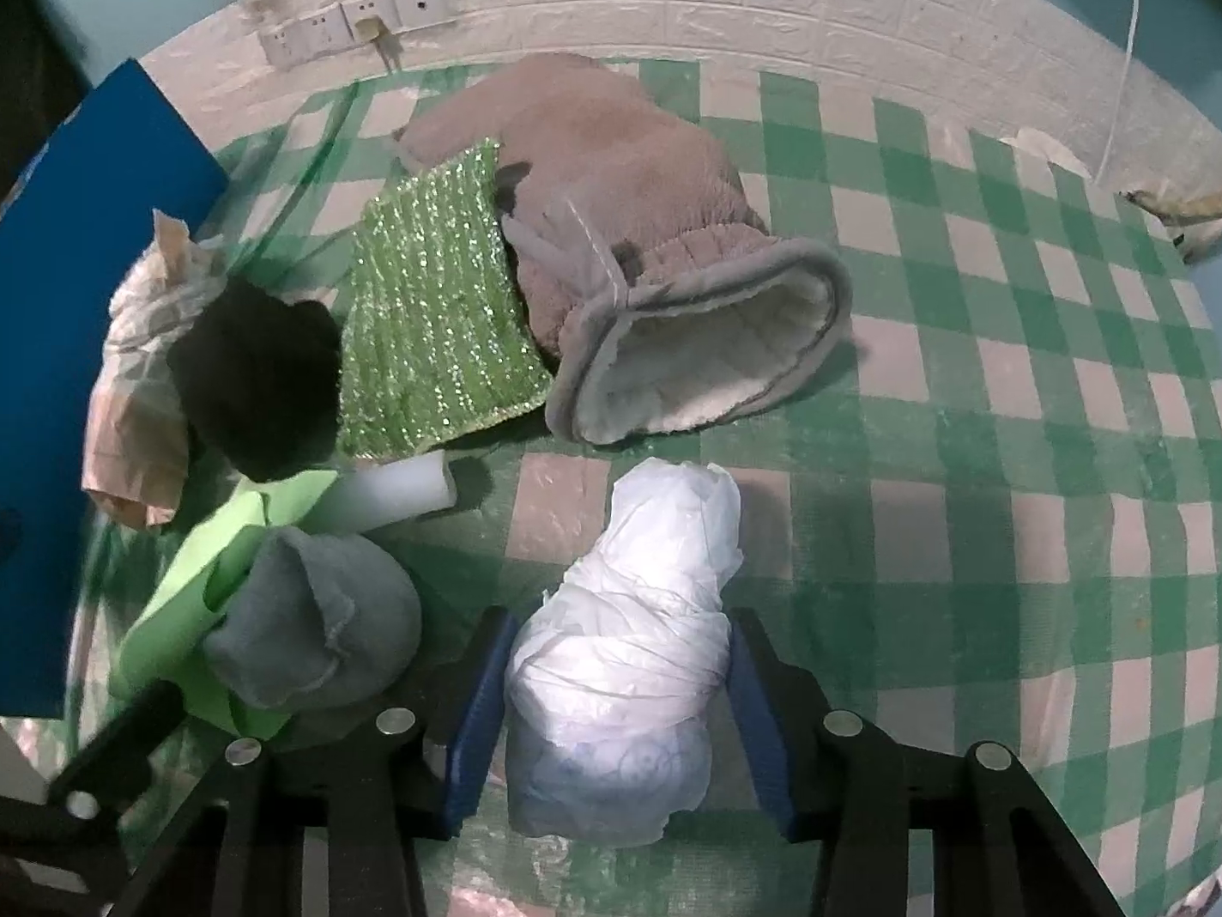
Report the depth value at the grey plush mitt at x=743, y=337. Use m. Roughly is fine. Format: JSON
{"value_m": 0.15}
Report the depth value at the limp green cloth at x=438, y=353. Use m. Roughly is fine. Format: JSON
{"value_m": 0.15}
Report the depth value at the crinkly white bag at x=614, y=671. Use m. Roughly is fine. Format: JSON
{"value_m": 0.10}
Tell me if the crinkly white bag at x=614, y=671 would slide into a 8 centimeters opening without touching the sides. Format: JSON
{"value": true}
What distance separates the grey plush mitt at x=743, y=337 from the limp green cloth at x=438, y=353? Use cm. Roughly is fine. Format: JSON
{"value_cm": 9}
